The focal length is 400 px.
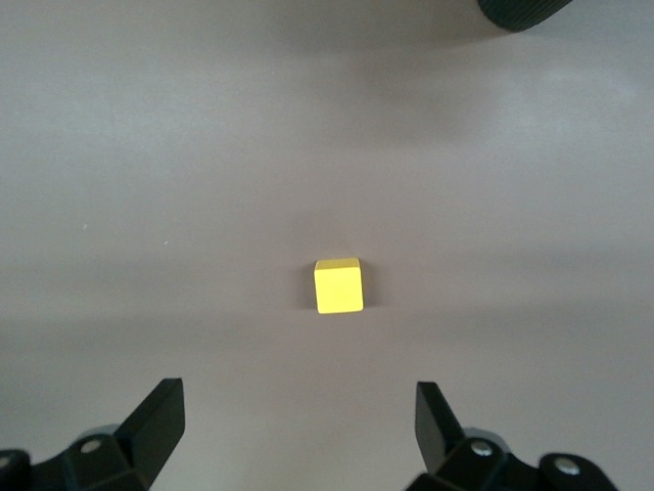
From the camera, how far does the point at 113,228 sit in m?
0.47

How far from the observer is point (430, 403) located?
0.13 meters

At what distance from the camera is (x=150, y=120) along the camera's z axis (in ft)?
1.46

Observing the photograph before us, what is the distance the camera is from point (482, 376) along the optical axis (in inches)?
19.34

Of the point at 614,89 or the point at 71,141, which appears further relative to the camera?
the point at 71,141

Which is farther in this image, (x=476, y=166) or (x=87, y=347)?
(x=87, y=347)

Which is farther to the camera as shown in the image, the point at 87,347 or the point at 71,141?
the point at 87,347

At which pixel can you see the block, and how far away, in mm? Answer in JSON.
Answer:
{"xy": [338, 286], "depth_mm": 428}

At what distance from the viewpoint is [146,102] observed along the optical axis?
44.0cm

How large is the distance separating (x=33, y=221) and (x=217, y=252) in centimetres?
22.5

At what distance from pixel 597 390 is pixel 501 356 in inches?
5.16

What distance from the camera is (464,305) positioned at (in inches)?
18.68

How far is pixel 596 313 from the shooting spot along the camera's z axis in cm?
47.1

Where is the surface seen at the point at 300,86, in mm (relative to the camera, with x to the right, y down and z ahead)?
(-31, -176, 432)

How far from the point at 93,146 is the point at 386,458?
1.737 feet

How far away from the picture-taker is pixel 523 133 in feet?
1.43

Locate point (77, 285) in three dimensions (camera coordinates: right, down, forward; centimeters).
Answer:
(-31.2, 4.8, 48.5)

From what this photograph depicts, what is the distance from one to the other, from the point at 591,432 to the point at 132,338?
1.957 ft
